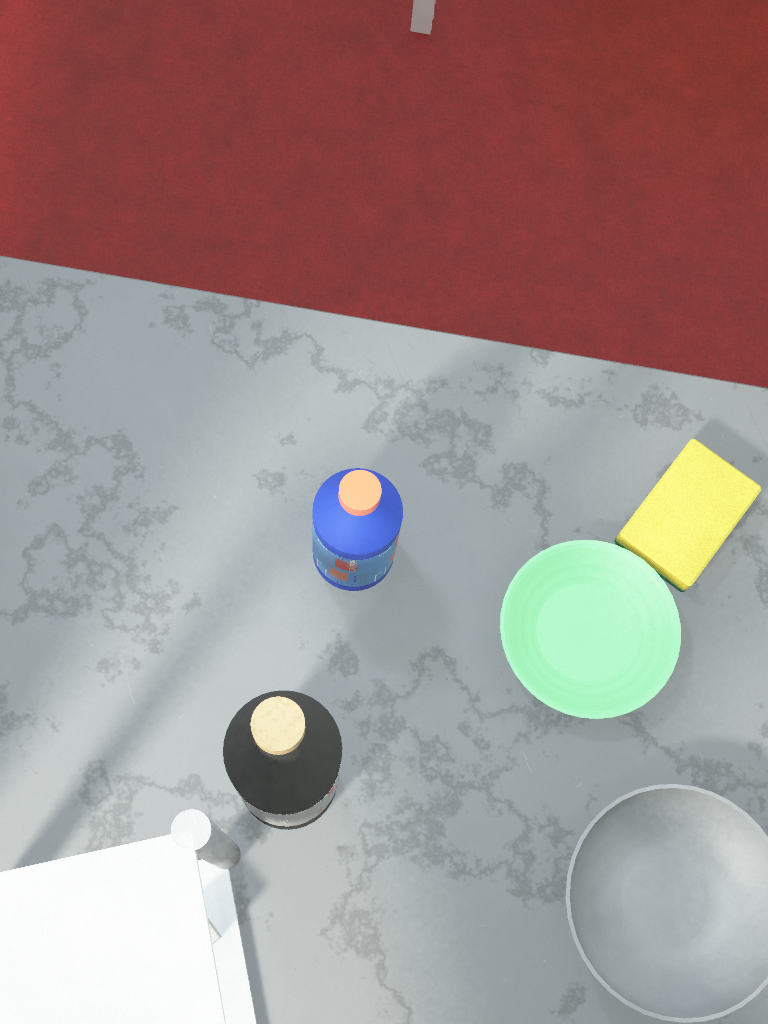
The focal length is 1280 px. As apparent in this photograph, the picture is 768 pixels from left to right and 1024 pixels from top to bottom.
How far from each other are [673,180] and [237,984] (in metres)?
1.68

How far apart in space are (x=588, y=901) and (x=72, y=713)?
0.42m

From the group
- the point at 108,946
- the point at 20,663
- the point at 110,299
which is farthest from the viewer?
the point at 110,299

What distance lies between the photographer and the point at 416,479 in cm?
107.4

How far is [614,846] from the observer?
982mm

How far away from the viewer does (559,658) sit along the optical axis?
3.379ft

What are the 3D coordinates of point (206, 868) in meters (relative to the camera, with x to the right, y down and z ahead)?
(-0.133, 0.267, 0.961)

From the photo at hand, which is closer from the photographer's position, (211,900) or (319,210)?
(211,900)

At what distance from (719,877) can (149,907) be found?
49.2cm

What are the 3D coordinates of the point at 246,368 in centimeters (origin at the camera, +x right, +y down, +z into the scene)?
(-11.8, -12.3, 109.6)

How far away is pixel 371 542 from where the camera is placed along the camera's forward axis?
0.93m

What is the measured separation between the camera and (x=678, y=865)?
986mm

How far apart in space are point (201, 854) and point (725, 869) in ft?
1.47

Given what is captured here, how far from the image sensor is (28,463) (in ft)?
3.48

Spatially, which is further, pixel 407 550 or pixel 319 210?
pixel 319 210

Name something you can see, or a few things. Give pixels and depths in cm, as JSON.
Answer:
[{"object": "plate", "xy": [590, 629], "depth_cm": 103.8}, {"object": "bowl", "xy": [672, 902], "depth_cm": 97.7}]

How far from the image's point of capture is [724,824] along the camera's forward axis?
0.98 m

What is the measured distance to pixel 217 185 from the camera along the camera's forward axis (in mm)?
2158
